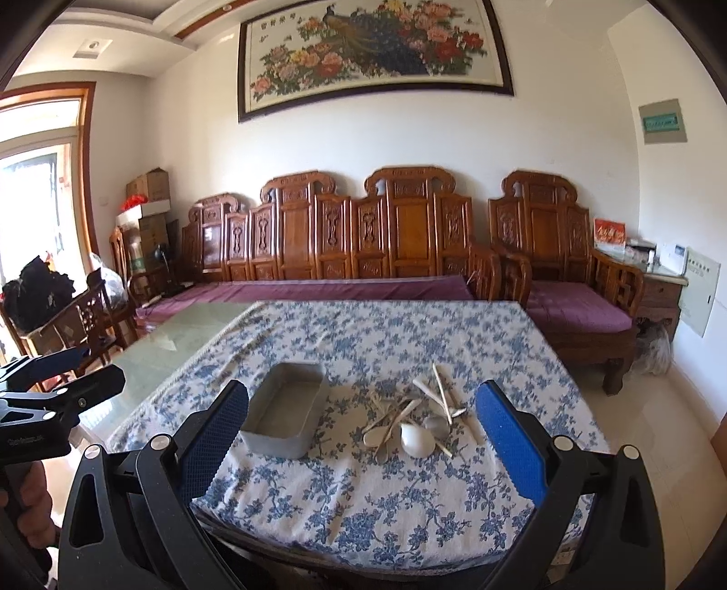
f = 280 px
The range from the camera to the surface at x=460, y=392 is 20.7 inches.
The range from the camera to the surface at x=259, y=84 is 55.0 inches.
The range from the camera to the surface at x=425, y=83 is 49.1 inches.
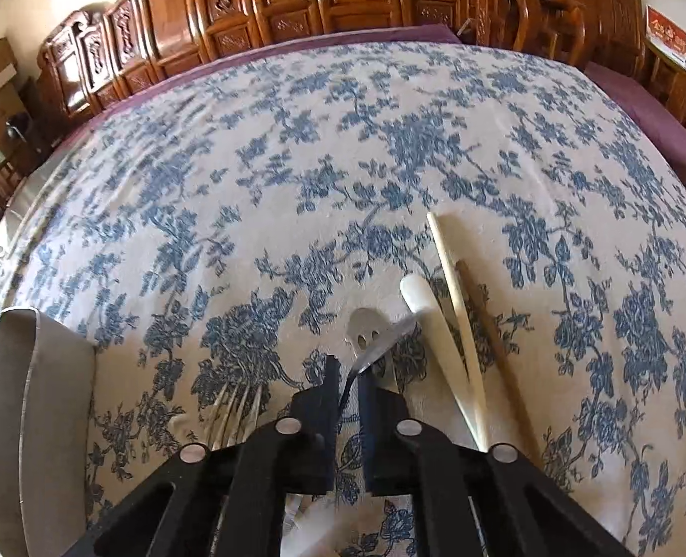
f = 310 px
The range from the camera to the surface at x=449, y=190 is 7.2 inches.
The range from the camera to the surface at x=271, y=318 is 6.1 inches.
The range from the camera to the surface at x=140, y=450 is 4.9 inches.
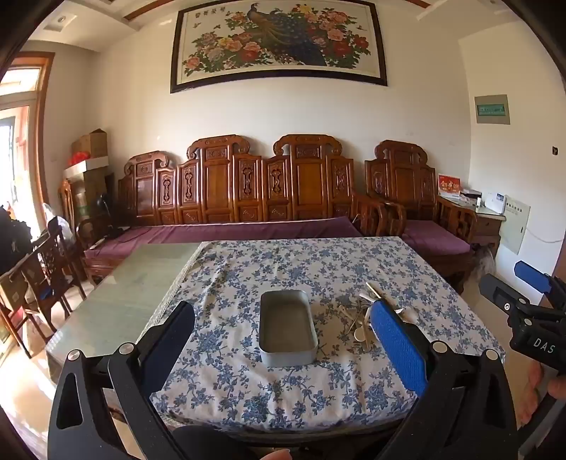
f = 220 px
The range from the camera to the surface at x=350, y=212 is 63.7 inches.
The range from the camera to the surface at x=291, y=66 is 51.5 inches.
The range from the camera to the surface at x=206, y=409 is 12.0 inches.
